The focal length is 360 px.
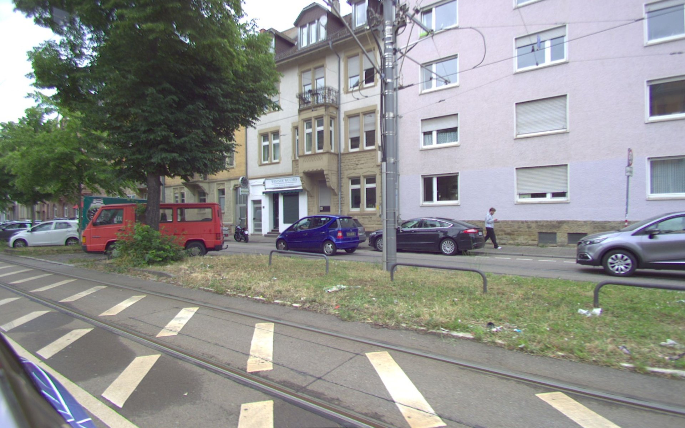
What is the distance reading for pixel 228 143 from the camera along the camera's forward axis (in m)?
13.2

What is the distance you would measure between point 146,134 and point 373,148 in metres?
12.9

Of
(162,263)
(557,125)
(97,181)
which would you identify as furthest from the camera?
(97,181)

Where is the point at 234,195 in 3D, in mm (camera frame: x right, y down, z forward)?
(-8074, -1308, 27862)

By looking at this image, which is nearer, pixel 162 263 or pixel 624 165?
pixel 162 263

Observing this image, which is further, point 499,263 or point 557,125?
point 557,125

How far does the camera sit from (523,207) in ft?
52.3

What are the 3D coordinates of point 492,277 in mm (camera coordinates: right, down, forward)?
(3471, 1405, 7961)

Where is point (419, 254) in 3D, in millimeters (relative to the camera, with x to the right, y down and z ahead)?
(3301, 1614, 14256)

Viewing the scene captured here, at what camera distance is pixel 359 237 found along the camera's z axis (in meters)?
13.4

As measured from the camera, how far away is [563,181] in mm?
15158

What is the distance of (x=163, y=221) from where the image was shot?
40.4 ft

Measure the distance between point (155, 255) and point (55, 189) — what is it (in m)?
12.7

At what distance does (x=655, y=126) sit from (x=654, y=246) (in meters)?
8.13

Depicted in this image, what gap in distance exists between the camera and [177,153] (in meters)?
11.5

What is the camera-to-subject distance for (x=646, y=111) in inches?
532

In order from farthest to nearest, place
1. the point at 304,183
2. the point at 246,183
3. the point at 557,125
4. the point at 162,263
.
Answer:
1. the point at 246,183
2. the point at 304,183
3. the point at 557,125
4. the point at 162,263

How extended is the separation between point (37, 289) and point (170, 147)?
15.0 ft

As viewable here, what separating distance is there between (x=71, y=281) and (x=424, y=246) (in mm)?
11288

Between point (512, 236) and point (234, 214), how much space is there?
1977cm

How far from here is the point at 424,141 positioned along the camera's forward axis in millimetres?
18824

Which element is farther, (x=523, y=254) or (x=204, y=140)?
(x=523, y=254)

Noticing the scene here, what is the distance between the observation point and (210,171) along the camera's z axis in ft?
36.3
